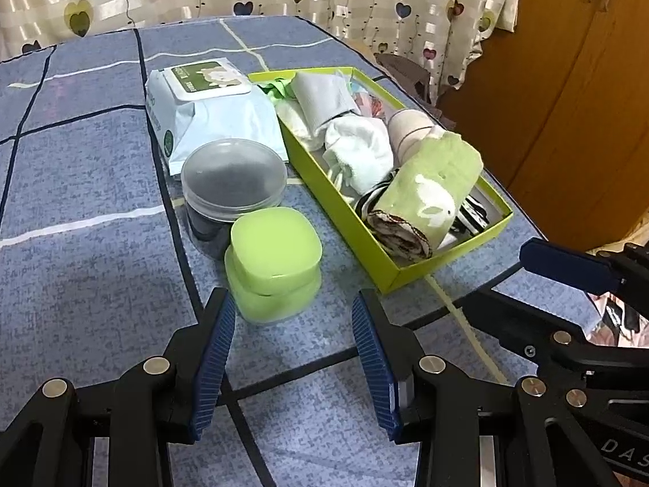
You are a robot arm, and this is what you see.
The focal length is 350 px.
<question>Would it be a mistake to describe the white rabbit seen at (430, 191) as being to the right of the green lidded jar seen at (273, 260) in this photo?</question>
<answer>no</answer>
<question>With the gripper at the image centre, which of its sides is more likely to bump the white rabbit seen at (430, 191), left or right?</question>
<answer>right</answer>
